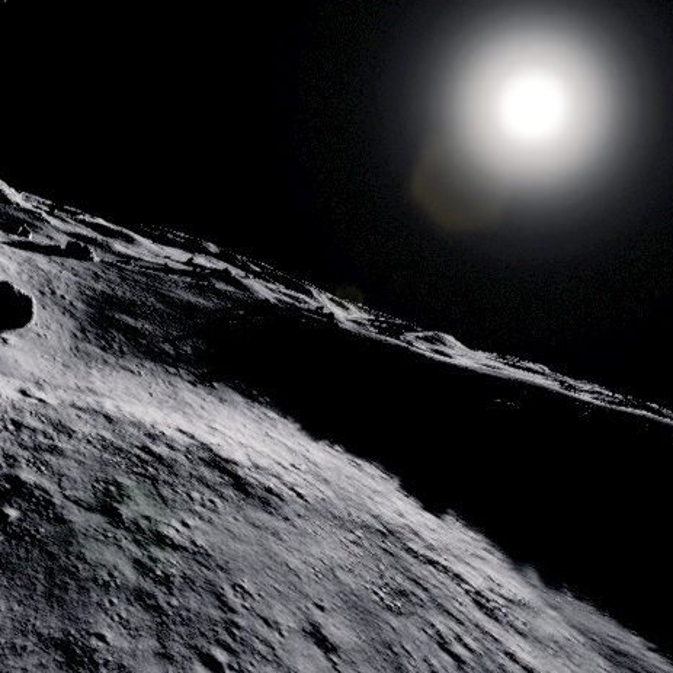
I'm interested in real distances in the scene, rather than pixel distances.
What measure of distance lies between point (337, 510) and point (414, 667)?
851 centimetres

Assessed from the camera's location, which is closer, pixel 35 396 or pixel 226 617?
pixel 226 617

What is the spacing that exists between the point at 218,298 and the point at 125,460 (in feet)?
143

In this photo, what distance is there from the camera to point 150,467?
63.4 ft

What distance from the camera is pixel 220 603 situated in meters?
13.4

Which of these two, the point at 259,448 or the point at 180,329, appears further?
the point at 180,329

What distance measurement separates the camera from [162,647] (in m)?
11.2

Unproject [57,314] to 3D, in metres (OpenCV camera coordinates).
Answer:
(-22.32, -1.66, 35.45)

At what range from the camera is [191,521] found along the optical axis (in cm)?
1662

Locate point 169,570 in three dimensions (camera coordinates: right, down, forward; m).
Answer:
(-5.21, 7.30, 13.81)

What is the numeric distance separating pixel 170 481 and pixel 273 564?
5787 millimetres

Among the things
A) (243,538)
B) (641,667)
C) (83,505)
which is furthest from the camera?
(641,667)

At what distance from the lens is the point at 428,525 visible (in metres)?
25.2

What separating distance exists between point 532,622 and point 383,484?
10.9 m

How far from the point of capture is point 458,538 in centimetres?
2517

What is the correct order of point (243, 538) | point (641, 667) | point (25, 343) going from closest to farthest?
point (243, 538)
point (641, 667)
point (25, 343)

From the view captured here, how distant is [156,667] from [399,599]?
949 cm

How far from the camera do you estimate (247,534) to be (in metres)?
17.2

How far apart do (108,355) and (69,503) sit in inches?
805

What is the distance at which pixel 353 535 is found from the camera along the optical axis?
20.4m

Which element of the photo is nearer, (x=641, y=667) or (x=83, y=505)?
(x=83, y=505)

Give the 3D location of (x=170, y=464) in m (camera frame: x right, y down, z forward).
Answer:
(-7.54, 5.84, 20.30)

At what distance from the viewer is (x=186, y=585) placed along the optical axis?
13.5 metres
